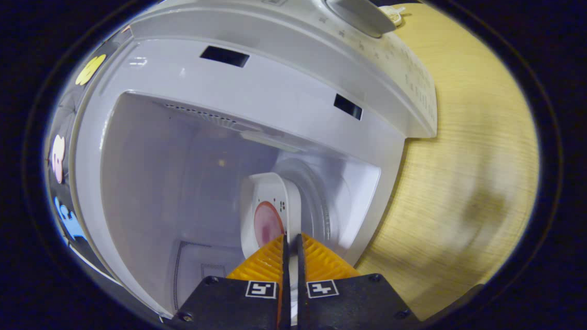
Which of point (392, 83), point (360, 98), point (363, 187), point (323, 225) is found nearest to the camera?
point (392, 83)

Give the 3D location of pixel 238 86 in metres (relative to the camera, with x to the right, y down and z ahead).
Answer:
(-0.027, -0.044, 0.071)

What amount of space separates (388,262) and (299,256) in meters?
0.108

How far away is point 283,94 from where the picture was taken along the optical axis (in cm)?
8.0

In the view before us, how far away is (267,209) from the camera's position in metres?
0.182

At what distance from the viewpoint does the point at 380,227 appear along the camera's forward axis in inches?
6.04

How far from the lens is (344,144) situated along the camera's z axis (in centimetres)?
10.3

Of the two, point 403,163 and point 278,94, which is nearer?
point 278,94

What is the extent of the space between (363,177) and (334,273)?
0.093m

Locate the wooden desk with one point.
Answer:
[471,161]

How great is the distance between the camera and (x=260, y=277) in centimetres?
7.1

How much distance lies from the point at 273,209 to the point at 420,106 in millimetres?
179

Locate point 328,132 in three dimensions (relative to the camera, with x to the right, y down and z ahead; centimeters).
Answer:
(2.1, -2.2, 9.6)

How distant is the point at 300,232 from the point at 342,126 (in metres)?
0.105

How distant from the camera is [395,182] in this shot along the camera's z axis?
156mm

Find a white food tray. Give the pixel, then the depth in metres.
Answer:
(267,216), 0.181 metres

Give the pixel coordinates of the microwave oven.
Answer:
(274,58)

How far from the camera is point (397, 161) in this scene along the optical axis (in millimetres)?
136

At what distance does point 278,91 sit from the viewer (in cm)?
7.9
